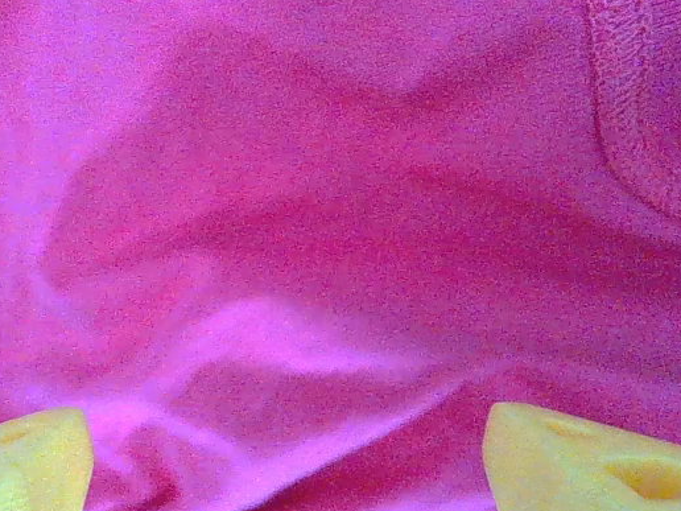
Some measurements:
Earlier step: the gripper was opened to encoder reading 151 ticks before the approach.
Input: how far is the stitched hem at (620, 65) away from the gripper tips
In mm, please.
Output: 104 mm
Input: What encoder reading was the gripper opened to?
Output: The gripper was opened to an encoder reading of 151 ticks.
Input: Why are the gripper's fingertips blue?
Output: They aren't blue; the gripper's fingertips are yellow.
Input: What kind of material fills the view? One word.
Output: Fabric
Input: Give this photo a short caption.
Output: Gripper over wrinkled pink cloth
